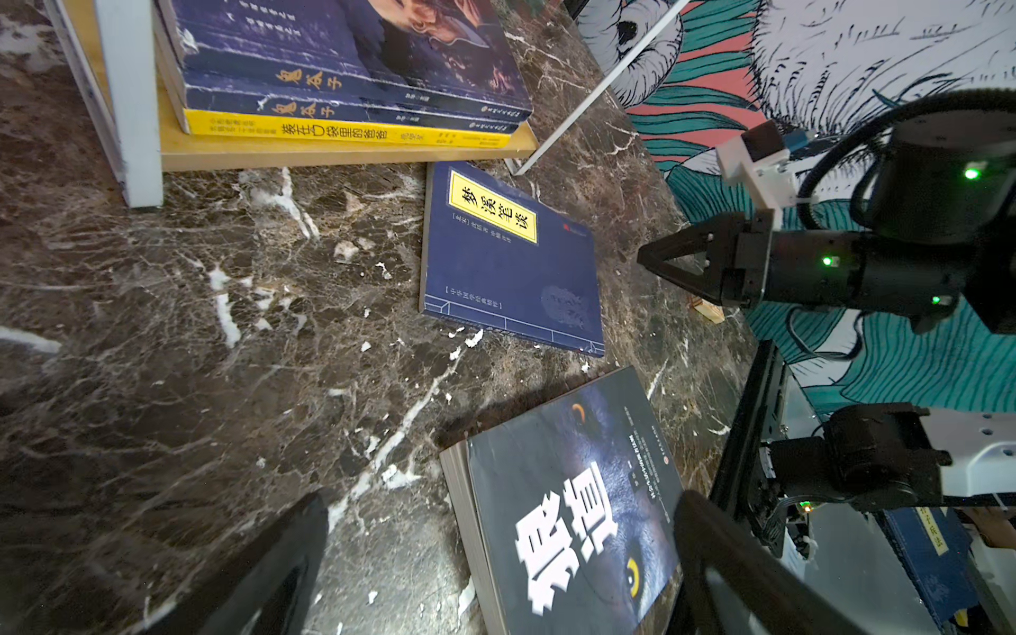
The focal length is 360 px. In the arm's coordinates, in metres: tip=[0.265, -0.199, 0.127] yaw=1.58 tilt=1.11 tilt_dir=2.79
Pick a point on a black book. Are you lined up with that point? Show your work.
Black book: at (567, 523)
Where the gripper would land if it went straight down: (357, 522)
Error right in the picture: about 0.127 m
Error up in the picture: about 0.000 m
Picture right, in the arm's axes = (cos(yaw), sin(yaw)) = (cos(1.58), sin(1.58)) = (-0.009, 1.000)
Picture up, in the arm's axes = (-sin(yaw), cos(yaw)) = (-1.000, -0.009)
Move = error right * picture right + error up * picture up = 0.127 * (-0.009, 1.000) + 0.000 * (-1.000, -0.009) = (-0.001, 0.127) m
Target = tip + move = (0.265, -0.199) + (-0.001, 0.127) = (0.264, -0.072) m
Distance to move = sqrt((-0.001)^2 + 0.127^2) = 0.127 m
Lined up (within 0.02 m)? 0.127 >= 0.02, so no
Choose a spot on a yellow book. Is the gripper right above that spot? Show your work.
Yellow book: at (340, 131)
Where the gripper would land if it went straight down: (357, 522)
Error right in the picture: about -0.058 m
Error up in the picture: about 0.177 m
Picture right, in the arm's axes = (cos(yaw), sin(yaw)) = (cos(1.58), sin(1.58)) = (-0.009, 1.000)
Picture up, in the arm's axes = (-sin(yaw), cos(yaw)) = (-1.000, -0.009)
Move = error right * picture right + error up * picture up = -0.058 * (-0.009, 1.000) + 0.177 * (-1.000, -0.009) = (-0.176, -0.060) m
Target = tip + move = (0.265, -0.199) + (-0.176, -0.060) = (0.089, -0.259) m
Distance to move = sqrt((-0.176)^2 + (-0.060)^2) = 0.186 m
Lined up (within 0.02 m)? 0.186 >= 0.02, so no
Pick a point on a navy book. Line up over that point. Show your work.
Navy book: at (506, 263)
Where the gripper would land if it went straight down: (357, 522)
Error right in the picture: about 0.085 m
Error up in the picture: about 0.174 m
Picture right, in the arm's axes = (cos(yaw), sin(yaw)) = (cos(1.58), sin(1.58)) = (-0.009, 1.000)
Picture up, in the arm's axes = (-sin(yaw), cos(yaw)) = (-1.000, -0.009)
Move = error right * picture right + error up * picture up = 0.085 * (-0.009, 1.000) + 0.174 * (-1.000, -0.009) = (-0.175, 0.083) m
Target = tip + move = (0.265, -0.199) + (-0.175, 0.083) = (0.090, -0.116) m
Distance to move = sqrt((-0.175)^2 + 0.083^2) = 0.194 m
Lined up before moving (within 0.02 m)? 0.194 >= 0.02, so no
